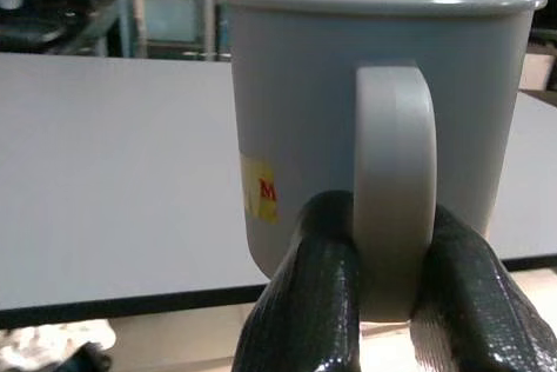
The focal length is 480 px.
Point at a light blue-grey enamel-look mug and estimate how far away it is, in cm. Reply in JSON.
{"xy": [369, 130], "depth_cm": 7.4}
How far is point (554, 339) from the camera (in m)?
0.062
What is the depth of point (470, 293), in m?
0.064
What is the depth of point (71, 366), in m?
0.833
